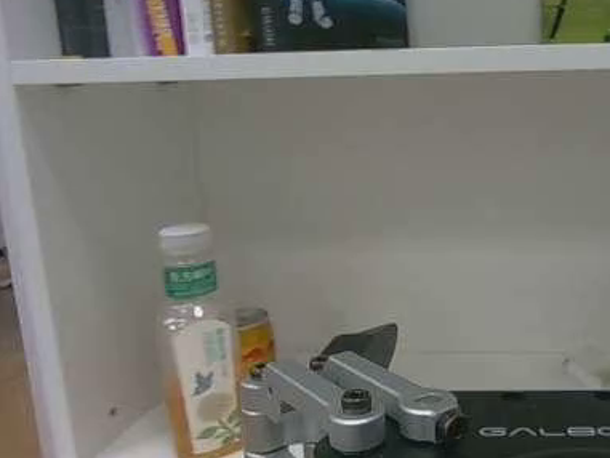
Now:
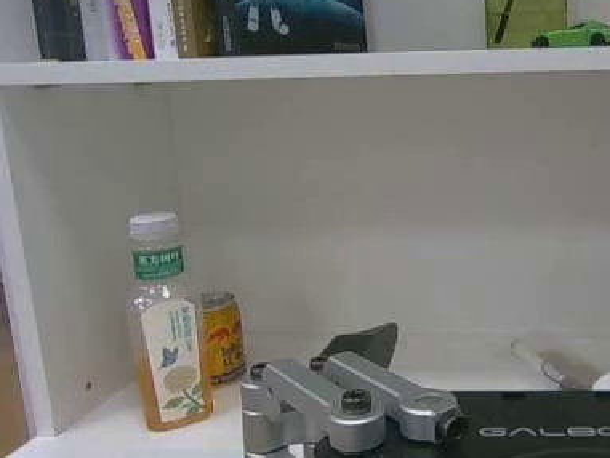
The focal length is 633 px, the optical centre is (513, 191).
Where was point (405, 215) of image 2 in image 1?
[448, 223]
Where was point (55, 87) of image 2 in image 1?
[76, 86]
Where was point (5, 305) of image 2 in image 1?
[23, 326]
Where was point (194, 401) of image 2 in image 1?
[230, 430]
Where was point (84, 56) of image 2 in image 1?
[108, 53]
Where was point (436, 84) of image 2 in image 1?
[482, 82]
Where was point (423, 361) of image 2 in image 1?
[469, 381]
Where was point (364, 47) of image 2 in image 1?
[406, 42]
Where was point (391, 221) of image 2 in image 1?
[432, 230]
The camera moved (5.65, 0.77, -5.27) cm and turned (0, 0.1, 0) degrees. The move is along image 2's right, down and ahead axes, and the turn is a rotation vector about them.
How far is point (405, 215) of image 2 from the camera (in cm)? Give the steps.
In image 1: (448, 223)
Lens distortion: small
Without the rotation = (448, 223) rotated by (0, -0.1, 0) degrees = (447, 223)
Parallax in x = 447 − 405 = 42 px
Pixels from centre = 447 − 513 = -66 px
Depth = (focal length × move right − pixels from centre × move ahead) ÷ parallax = (633 × 5.65 − (-66) × (-5.27)) ÷ 42 = (3576.45 − 347.82) ÷ 42 = 3228.63 ÷ 42 = 76.9 cm
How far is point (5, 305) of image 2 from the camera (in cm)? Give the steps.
In image 1: (23, 326)
Lens distortion: small
Without the rotation = (23, 326) rotated by (0, -0.1, 0) degrees = (21, 326)
Parallax in y = 326 − 305 = 21 px
Pixels from centre = 326 − 191 = 135 px
Depth = (focal length × move down − pixels from centre × move ahead) ÷ parallax = (633 × 0.77 − 135 × (-5.27)) ÷ 21 = (487.41 − (-711.45)) ÷ 21 = 1198.86 ÷ 21 = 57.1 cm
